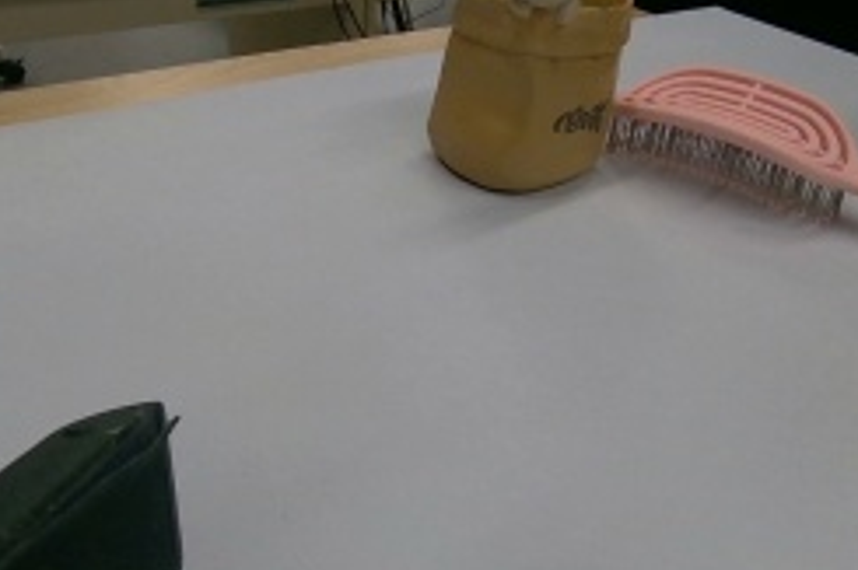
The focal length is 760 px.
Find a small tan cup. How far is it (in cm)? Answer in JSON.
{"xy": [527, 85], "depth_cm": 31.0}
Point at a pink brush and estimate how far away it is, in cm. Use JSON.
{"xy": [726, 124], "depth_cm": 34.4}
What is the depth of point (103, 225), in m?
0.287
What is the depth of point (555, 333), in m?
0.264
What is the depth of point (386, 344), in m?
0.250
